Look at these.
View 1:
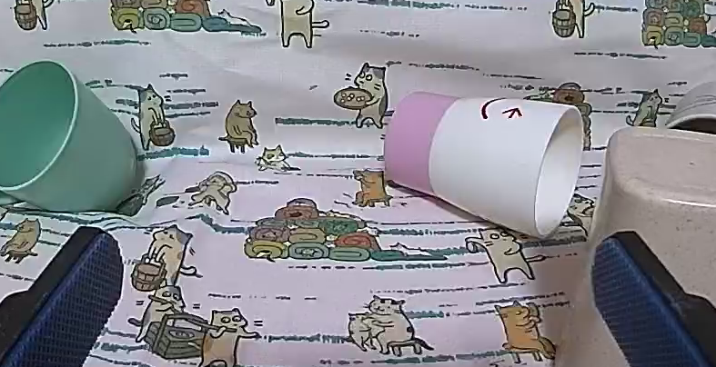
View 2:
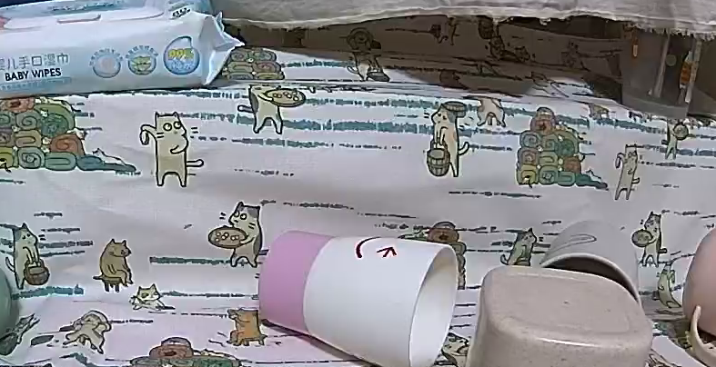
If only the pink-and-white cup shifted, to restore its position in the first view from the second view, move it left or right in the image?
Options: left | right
right
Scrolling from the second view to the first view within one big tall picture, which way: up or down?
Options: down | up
down
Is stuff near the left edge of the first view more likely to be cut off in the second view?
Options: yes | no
yes
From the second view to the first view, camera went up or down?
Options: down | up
down
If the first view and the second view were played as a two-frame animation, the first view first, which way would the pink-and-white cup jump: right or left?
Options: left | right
left
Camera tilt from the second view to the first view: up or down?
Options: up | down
down
